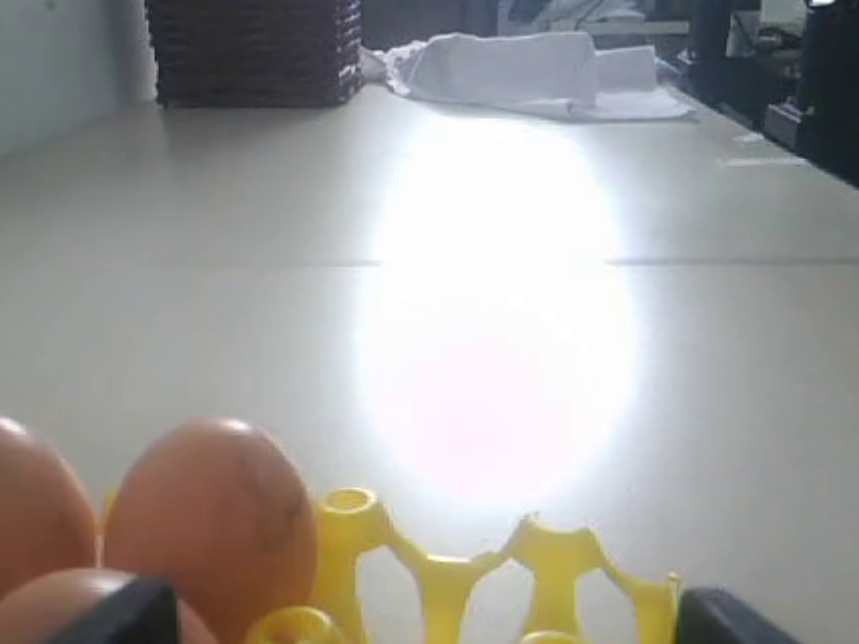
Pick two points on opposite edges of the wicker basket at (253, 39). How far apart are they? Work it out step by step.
True size ~ 25.9 cm
Edge pixels: (153, 49), (362, 49)
Apparent size = 362 - 153 = 209 px
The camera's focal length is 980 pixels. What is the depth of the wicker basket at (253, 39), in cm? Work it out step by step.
Depth = focal length * true size / apparent size = 980 * 25.9 / 209 = 121.4 cm
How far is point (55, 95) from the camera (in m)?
1.004
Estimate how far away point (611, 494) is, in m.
0.351
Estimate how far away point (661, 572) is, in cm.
30.8
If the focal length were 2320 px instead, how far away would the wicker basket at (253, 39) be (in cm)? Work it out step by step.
Depth = focal length * true size / apparent size = 2320 * 25.9 / 209 = 287.5 cm
